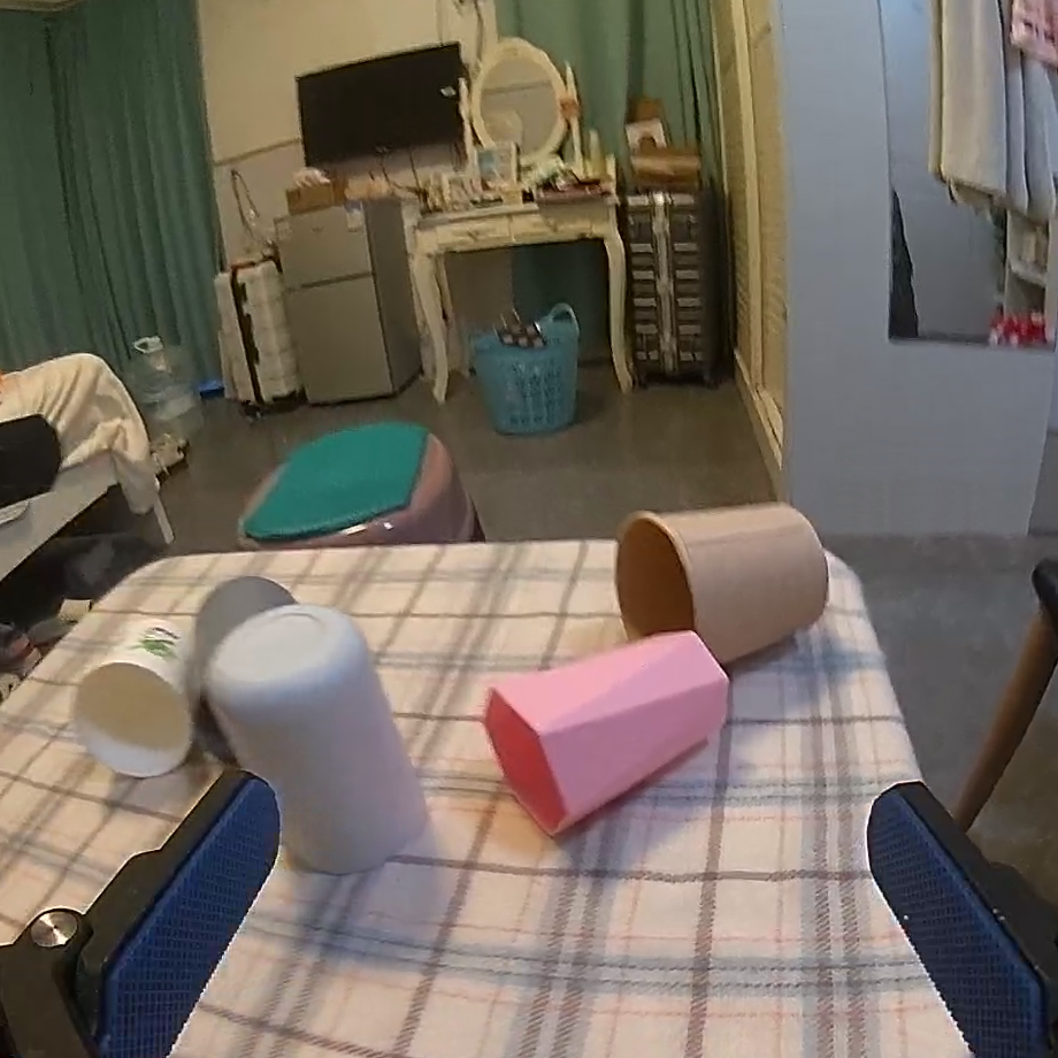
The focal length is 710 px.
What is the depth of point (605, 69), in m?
2.203
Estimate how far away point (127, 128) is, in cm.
246.2
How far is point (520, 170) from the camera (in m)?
2.375
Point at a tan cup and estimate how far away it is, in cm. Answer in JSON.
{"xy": [740, 577], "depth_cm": 33.0}
